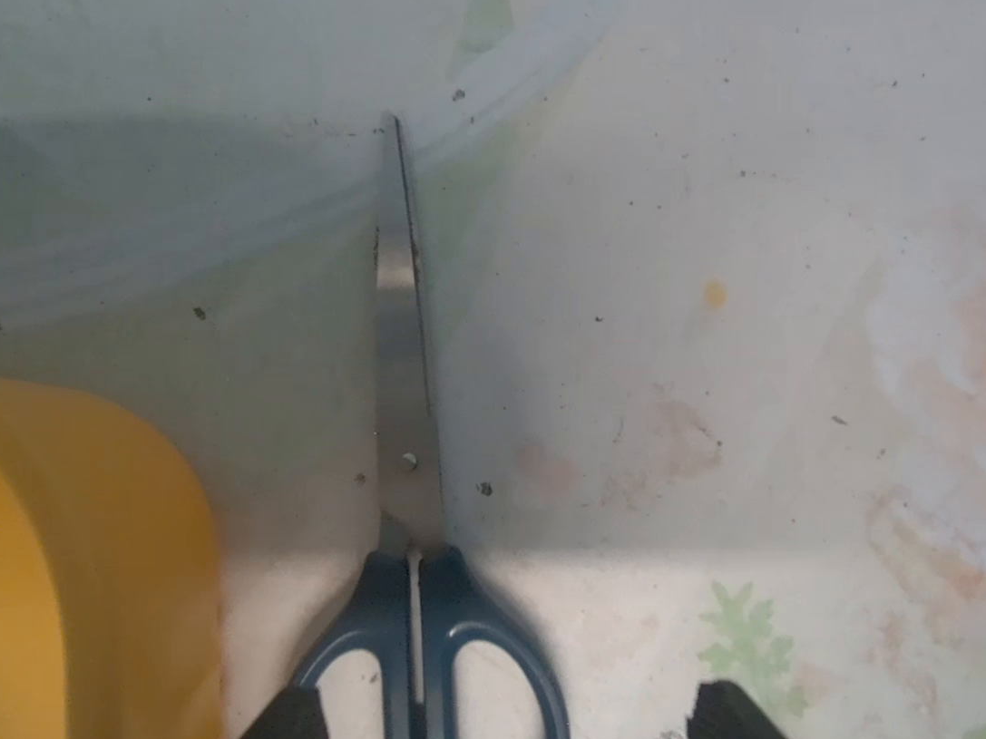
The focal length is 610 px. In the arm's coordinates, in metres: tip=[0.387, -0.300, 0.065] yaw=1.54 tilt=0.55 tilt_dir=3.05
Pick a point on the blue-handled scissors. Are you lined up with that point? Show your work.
Blue-handled scissors: at (455, 616)
Spot straight below the gripper: (499, 584)
Error right in the picture ≈ -0.011 m
Error up in the picture ≈ -0.006 m
Picture right, in the arm's axes = (cos(yaw), sin(yaw)) = (cos(1.54), sin(1.54)) = (0.031, 1.000)
Picture up, in the arm's axes = (-sin(yaw), cos(yaw)) = (-1.000, 0.031)
Move = error right · picture right + error up · picture up = -0.011 · (0.031, 1.000) + (-0.006) · (-1.000, 0.031) = (0.006, -0.011) m
Goal = tip + move = (0.387, -0.300) + (0.006, -0.011) = (0.393, -0.311) m
Length of the move = √(0.006² + (-0.011)²) = 0.013 m
Lined up (within 0.02 m)? 0.013 < 0.02, so yes
